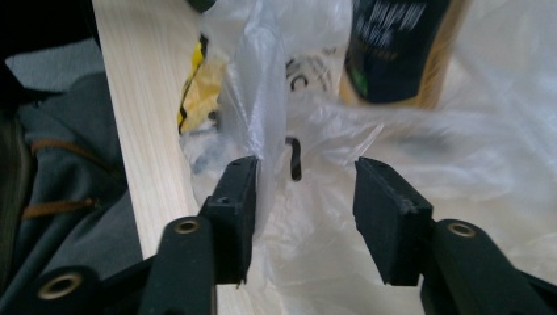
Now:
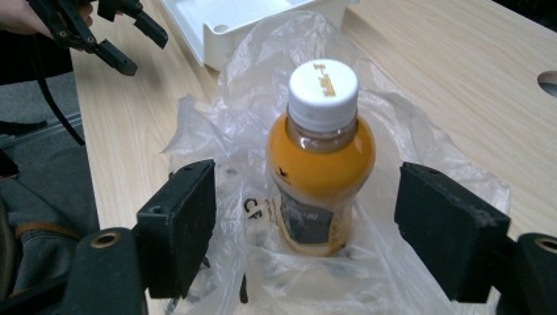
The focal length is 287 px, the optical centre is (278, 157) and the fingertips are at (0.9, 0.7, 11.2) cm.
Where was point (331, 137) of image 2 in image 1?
out of view
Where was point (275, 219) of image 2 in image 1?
[330, 86]
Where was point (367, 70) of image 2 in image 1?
out of view
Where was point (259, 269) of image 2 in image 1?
[315, 129]
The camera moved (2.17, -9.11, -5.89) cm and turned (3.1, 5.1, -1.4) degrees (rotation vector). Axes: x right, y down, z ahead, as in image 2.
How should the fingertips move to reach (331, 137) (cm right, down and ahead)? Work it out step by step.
Same point in image 1: out of view, so can't triangulate
Depth by eye ≈ 12.9 cm
Right of the camera = (x − centre x) × depth ÷ focal length = (331 − 278) × 12.9 ÷ 287 = 2.4 cm
Down from the camera = (y − centre y) × depth ÷ focal length = (137 − 157) × 12.9 ÷ 287 = -0.9 cm
From the fingertips = (right, down, depth) − fingertips = (2.4, -0.9, 12.9) − (0.9, 0.7, 11.2) = (1.5, -1.6, 1.7) cm
Is that point where the fingertips would close? no
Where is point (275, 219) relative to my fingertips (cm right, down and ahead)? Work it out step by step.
Same point in image 1: (330, 86)
Lens distortion: small
Corrected for the turn = (330, 86) rotated by (-3.1, -5.1, 1.4) degrees = (305, 104)
Shift in y = 104 − 219 = -115 px
Pixels from centre = 104 − 157 = -53 px
Depth = (focal length × move down − pixels from centre × move ahead) ÷ shift = (287 × (-9.11) − (-53) × (-5.89)) ÷ (-115) = (-2614.57 − 312.17) ÷ (-115) = -2926.74 ÷ (-115) = 25.4 cm
Right of the camera = (x − centre x) × depth ÷ focal length = (275 − 278) × 25.4 ÷ 287 = -0.3 cm
Down from the camera = (y − centre y) × depth ÷ focal length = (219 − 157) × 25.4 ÷ 287 = 5.5 cm
From the fingertips = (right, down, depth) − fingertips = (-0.3, 5.5, 25.4) − (0.9, 0.7, 11.2) = (-1.2, 4.8, 14.2) cm
Is that point where the fingertips would close? no
